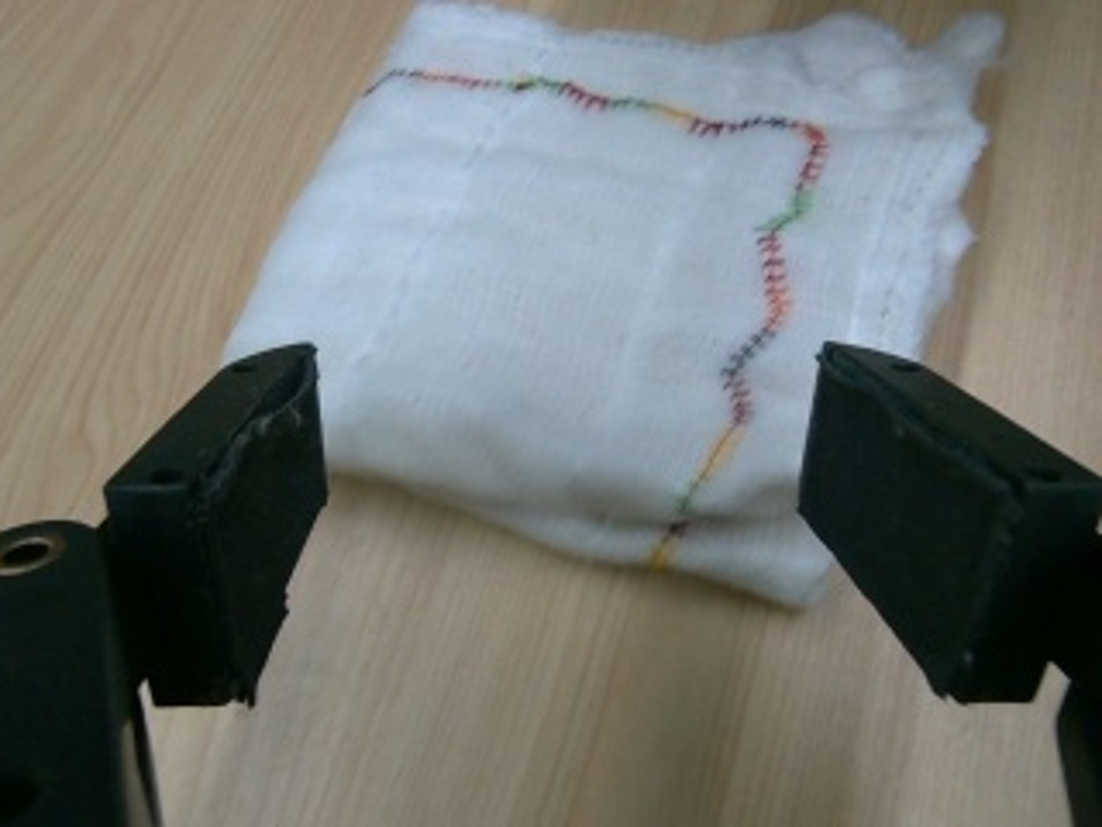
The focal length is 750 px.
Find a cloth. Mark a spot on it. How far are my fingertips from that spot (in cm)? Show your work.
Where the fingertips would meet: pixel (581, 456), depth ≈ 11.2 cm
Cloth: pixel (607, 215), depth ≈ 15.7 cm
Ahead = object depth − fingertip depth = 15.7 − 11.2 = 4.5 cm
Right of the fingertips ≈ 1.0 cm
Down from the fingertips ≈ -4.8 cm
Straight-line distance = √(ahead² + right² + down²) = √(4.5² + 1.0² + (-4.8)²) = 6.7 cm
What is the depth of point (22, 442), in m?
0.197
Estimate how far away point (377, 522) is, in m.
0.168
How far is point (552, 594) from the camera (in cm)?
15.4
